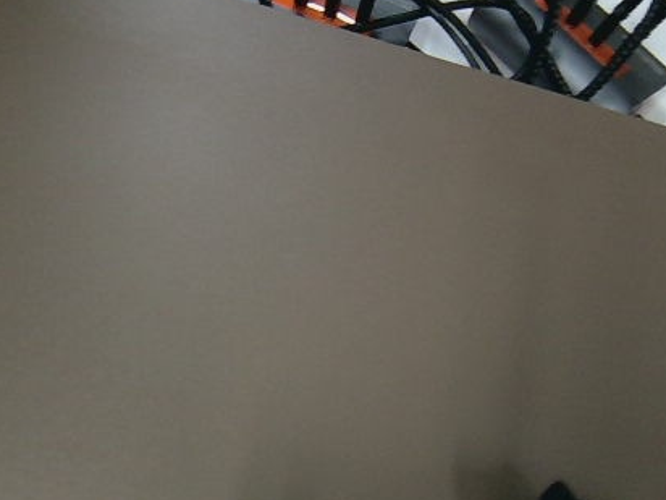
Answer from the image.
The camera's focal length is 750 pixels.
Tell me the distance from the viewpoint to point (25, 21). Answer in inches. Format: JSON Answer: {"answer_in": 10.1}
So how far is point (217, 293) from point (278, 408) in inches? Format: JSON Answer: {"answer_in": 1.6}
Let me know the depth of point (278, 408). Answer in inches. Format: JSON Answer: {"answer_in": 8.7}
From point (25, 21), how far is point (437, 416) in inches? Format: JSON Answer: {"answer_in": 7.4}
